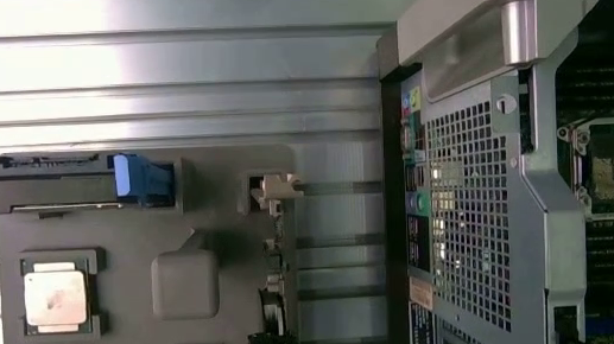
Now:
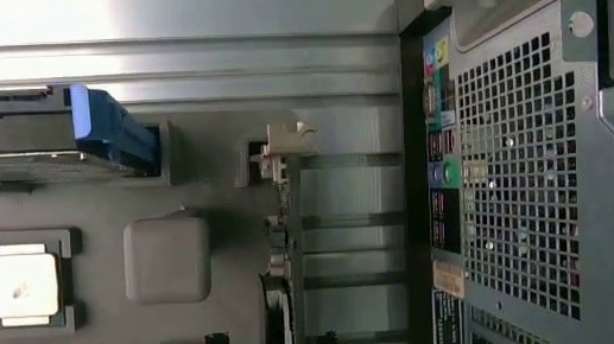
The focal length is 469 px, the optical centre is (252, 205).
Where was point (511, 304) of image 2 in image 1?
[466, 317]
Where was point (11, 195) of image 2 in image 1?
[45, 219]
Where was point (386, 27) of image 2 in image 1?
[369, 72]
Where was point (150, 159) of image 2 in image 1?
[166, 193]
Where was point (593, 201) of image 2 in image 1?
[518, 239]
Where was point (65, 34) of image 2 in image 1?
[91, 80]
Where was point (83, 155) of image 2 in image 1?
[120, 205]
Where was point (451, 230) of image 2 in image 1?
[423, 252]
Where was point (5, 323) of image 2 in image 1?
[40, 330]
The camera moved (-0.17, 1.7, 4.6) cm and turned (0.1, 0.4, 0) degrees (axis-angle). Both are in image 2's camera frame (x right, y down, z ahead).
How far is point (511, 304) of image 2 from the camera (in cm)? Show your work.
Same point in image 1: (466, 317)
Lens distortion: small
Without the rotation = (466, 317) rotated by (-0.1, -0.4, 0) degrees = (462, 318)
Disparity in x = 462 - 511 = -49 px
Pixels from centre = 462 - 252 = 210 px
Depth = (focal length * move right - pixels from centre * move ahead) / disparity = (469 * (-0.17) - 210 * 4.6) / (-49) = (-79.73 - 966) / (-49) = -1045.73 / (-49) = 21.3 cm
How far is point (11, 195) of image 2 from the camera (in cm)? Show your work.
Same point in image 1: (45, 219)
Lens distortion: small
Without the rotation = (45, 219) rotated by (-0.1, -0.4, 0) degrees = (41, 220)
Disparity in x = 41 - 11 = 30 px
Pixels from centre = 41 - 252 = -211 px
Depth = (focal length * move right - pixels from centre * move ahead) / disparity = (469 * (-0.17) - (-211) * 4.6) / 30 = (-79.73 - (-970.6)) / 30 = 890.87 / 30 = 29.7 cm
